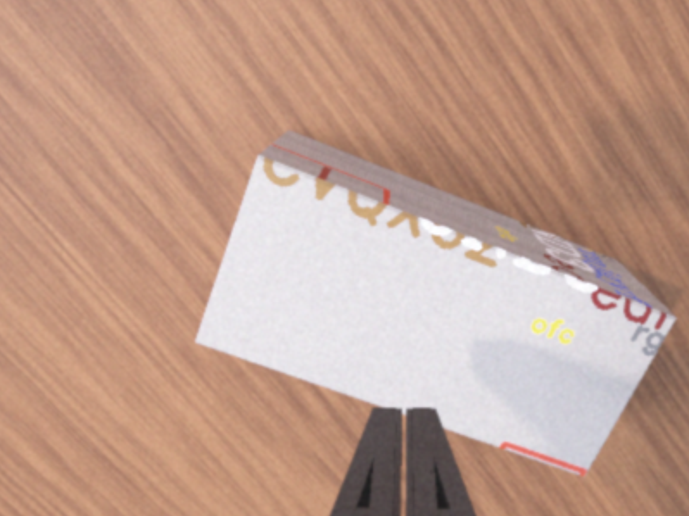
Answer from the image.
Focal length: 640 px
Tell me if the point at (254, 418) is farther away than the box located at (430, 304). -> Yep.
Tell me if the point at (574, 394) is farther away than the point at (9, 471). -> Nope.
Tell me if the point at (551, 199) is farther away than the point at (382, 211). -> Yep.
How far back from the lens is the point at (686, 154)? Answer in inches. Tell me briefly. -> Close to 7.3 in.
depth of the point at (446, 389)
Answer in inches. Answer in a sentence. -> The point at (446, 389) sits about 6.4 in away.
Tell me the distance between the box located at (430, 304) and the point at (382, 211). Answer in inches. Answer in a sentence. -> The distance is about 1.0 in.
